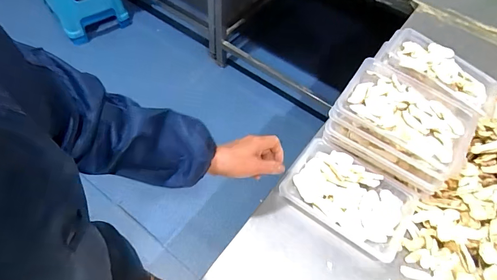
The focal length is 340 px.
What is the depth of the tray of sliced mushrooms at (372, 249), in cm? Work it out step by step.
Edges: (291, 166), (402, 238)
Real size ≈ 23.5 cm
Apparent size = √((402 - 291)² + (238 - 166)²) = 132 px
Depth = focal length · real size / apparent size = 340 · 23.5 / 132 = 60.5 cm
